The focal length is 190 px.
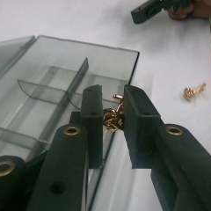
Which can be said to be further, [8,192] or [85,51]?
[85,51]

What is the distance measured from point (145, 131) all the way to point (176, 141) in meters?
0.014

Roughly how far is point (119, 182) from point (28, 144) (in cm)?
8.7

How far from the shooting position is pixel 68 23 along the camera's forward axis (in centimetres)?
33.7

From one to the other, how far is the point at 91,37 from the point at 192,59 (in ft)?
0.508

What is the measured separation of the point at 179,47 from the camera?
11.42 inches

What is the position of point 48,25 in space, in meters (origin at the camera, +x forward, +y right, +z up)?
(0.333, -0.101, 0.143)

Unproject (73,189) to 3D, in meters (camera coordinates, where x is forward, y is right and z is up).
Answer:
(0.049, -0.008, -0.022)

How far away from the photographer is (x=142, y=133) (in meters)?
0.081

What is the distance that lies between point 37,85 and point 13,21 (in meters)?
0.220

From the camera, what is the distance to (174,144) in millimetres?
67

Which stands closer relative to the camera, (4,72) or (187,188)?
(187,188)

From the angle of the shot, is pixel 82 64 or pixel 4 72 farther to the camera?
pixel 82 64

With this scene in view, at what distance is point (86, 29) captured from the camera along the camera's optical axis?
32.2 centimetres

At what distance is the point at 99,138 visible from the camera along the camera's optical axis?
8.0 centimetres

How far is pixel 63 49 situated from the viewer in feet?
0.752

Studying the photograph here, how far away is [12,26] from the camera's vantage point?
1.083ft
